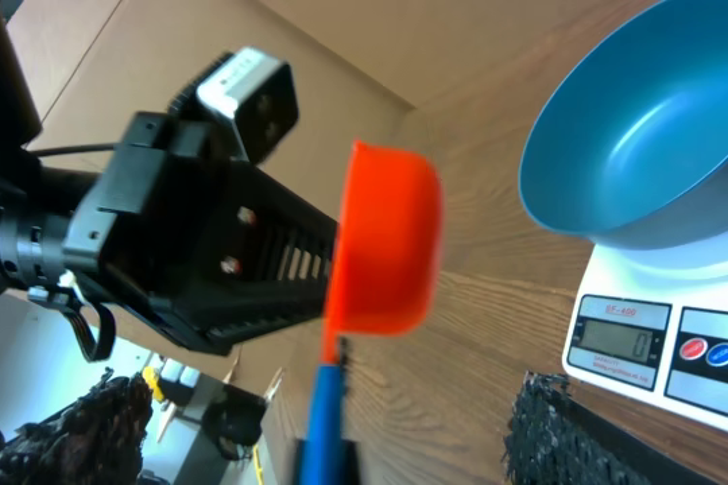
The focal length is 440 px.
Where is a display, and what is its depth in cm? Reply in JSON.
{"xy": [623, 341], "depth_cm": 29.3}
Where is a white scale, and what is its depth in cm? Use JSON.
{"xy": [668, 344], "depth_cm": 26.7}
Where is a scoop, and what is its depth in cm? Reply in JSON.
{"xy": [388, 235], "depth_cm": 11.7}
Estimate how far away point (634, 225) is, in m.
0.233
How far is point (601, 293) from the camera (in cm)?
32.0
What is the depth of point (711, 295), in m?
0.254
